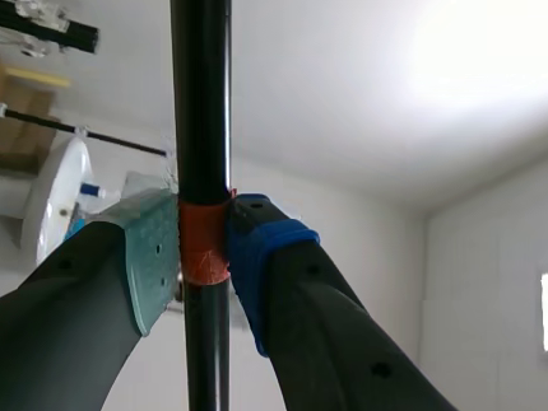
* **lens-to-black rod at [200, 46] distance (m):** 0.1
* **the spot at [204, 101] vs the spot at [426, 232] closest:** spot at [204, 101]
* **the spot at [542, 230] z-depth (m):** 2.0
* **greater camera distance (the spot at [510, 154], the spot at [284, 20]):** spot at [510, 154]
